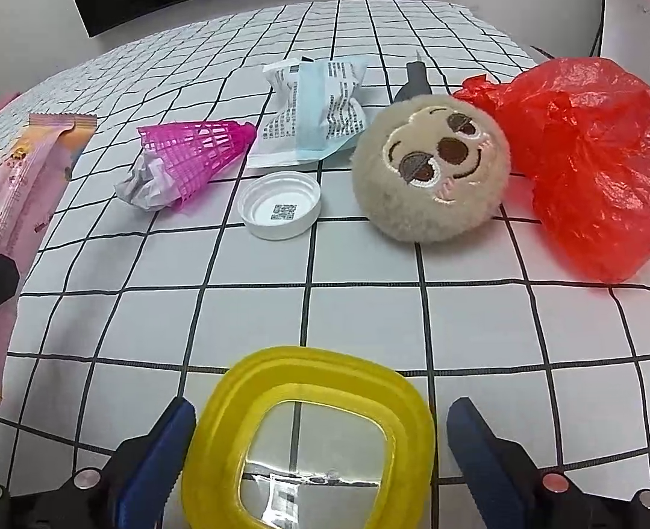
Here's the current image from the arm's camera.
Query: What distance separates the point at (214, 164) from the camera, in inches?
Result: 7.8 inches.
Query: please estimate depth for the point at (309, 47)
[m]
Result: 0.352 metres.
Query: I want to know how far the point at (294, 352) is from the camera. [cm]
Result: 12.5 centimetres.
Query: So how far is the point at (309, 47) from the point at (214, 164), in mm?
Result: 240 millimetres.
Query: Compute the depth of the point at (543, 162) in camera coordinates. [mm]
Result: 130 millimetres.
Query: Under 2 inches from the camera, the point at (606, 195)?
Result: No.
